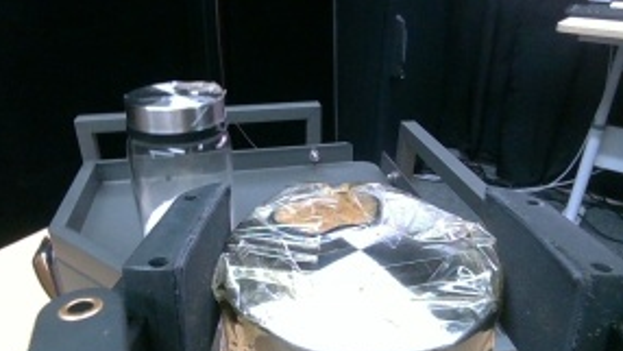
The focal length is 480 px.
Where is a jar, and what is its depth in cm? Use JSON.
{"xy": [173, 110], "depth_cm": 25.6}
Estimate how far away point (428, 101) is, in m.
2.272
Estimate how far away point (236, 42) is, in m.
1.499
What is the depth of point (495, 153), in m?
2.340
